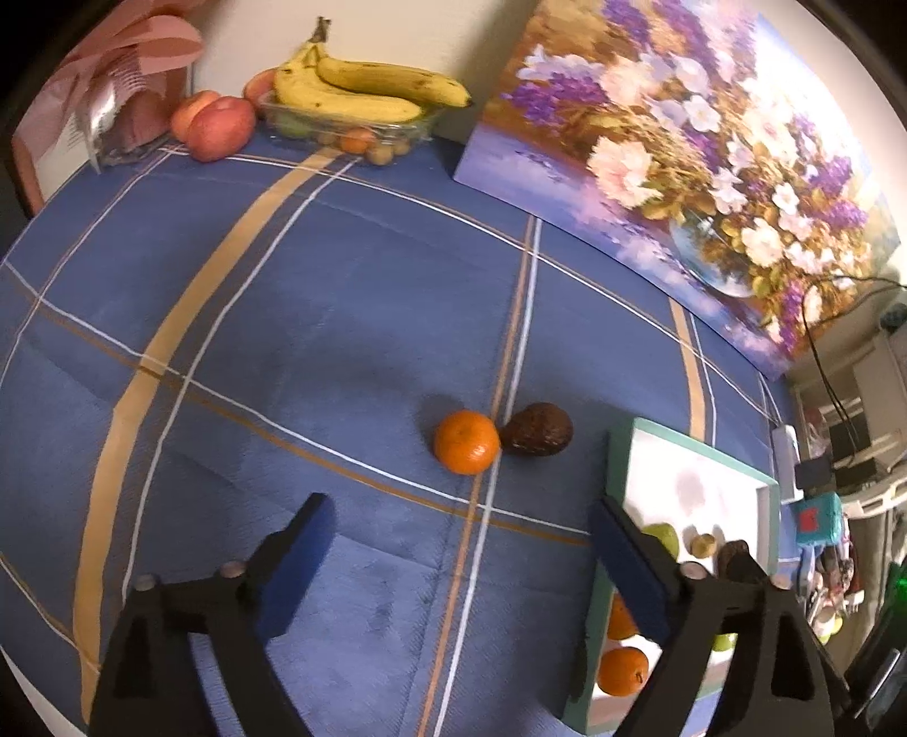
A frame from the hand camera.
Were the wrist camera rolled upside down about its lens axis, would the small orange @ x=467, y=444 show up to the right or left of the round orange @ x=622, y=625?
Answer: right
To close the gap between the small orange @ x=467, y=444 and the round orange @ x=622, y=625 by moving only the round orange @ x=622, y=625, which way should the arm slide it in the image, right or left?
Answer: left
